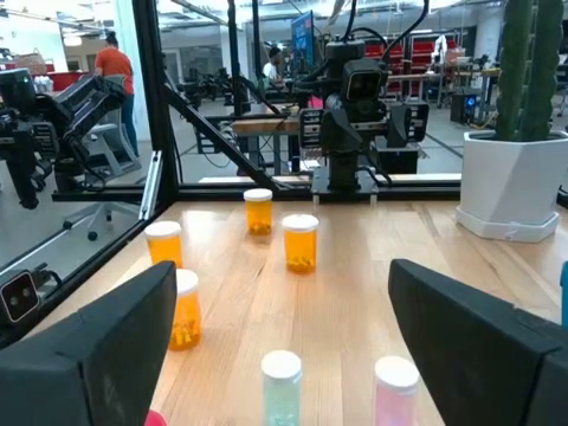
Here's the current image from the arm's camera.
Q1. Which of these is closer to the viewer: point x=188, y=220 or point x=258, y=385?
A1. Point x=258, y=385 is nearer the lens.

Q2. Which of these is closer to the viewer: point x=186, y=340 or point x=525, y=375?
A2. Point x=525, y=375 is nearer the lens.

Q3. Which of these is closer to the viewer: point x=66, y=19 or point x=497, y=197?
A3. Point x=497, y=197 is nearer the lens.

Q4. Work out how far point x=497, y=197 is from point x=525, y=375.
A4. roughly 21.7 inches

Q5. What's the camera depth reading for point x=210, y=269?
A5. Roughly 20.2 inches.

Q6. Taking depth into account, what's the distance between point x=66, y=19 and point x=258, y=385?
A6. Straight line: 202.9 inches.

